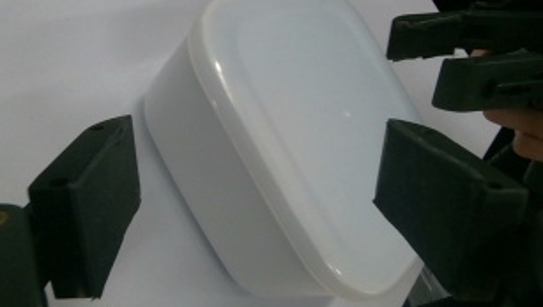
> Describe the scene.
A white plastic container with a rounded lid sits on a plain white surface, between two black gripper jaws. At the right edge there are more black parts and a bit of a person's hand.
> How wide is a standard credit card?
About 8.6 cm
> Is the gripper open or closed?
Open
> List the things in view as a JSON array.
["white lidded plastic container", "black gripper jaws", "other black parts at upper right", "part of a hand", "white surface"]
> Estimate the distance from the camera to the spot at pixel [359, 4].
about 37.5 cm
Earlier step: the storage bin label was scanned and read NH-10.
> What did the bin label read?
NH-10
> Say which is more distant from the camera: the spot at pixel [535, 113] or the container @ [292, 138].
the spot at pixel [535, 113]
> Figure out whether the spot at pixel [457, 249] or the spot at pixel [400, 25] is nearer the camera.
the spot at pixel [457, 249]
